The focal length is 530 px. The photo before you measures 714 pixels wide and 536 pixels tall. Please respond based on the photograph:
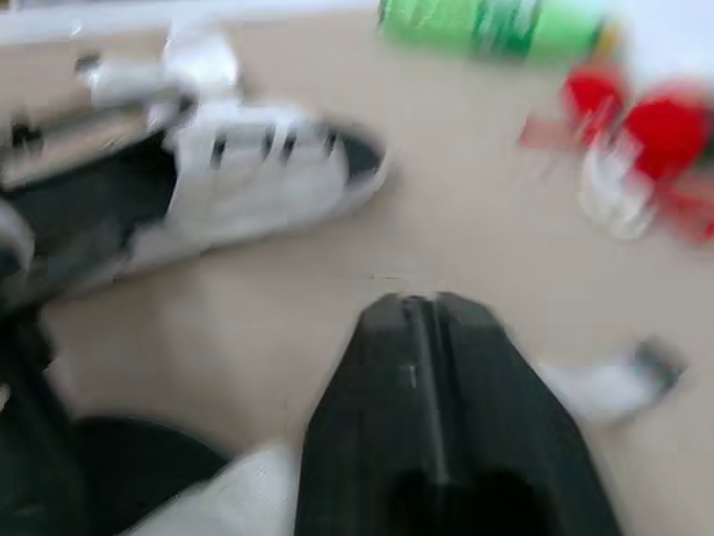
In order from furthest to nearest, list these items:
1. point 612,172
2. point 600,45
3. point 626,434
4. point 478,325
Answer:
point 600,45 > point 612,172 > point 626,434 > point 478,325

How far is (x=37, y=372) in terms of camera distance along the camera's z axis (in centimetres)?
15.8

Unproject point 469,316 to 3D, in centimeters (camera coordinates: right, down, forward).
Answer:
(1.6, 0.7, 7.7)

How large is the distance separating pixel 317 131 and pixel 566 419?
24.4 cm

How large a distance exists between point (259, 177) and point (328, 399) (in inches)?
8.61

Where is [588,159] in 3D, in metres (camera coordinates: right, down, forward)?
(0.174, -0.081, 0.391)

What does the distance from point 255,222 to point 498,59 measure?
0.368 metres

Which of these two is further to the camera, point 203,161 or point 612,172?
point 612,172

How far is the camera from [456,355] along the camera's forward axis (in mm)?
69

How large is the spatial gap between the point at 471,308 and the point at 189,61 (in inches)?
17.46

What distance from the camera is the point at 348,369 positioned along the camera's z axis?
0.072 m

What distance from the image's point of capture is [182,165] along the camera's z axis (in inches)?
9.59

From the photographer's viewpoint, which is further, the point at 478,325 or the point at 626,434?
the point at 626,434

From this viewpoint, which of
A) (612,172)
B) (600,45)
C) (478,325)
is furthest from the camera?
(600,45)

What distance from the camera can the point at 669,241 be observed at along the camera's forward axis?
0.327m

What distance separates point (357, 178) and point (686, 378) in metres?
0.208

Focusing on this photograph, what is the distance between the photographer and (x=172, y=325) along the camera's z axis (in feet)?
0.854

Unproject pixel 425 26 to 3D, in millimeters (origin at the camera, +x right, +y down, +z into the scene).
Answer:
(73, -260, 565)

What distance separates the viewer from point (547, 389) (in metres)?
0.068

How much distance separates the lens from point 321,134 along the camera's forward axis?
0.287 meters

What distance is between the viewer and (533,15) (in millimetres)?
542

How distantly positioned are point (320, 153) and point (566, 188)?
0.183 m

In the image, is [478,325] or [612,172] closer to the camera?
[478,325]
